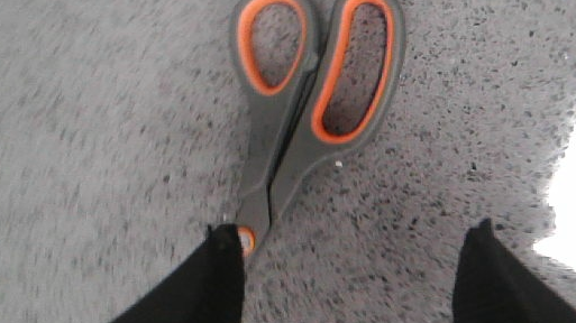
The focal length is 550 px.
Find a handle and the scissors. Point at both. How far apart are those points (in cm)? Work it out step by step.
Handle: at (312, 145), depth: about 23.2 cm
Scissors: at (290, 137), depth: about 23.9 cm
Offset across the image: about 1.1 cm
Depth offset = 23.9 - 23.2 = 0.7 cm
Straight-line distance = sqrt(offset across the image^2 + depth offset^2) = sqrt(1.1^2 + 0.7^2) = 1.3 cm
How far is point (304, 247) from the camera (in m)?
0.241
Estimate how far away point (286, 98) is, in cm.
23.6
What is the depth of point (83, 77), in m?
0.263
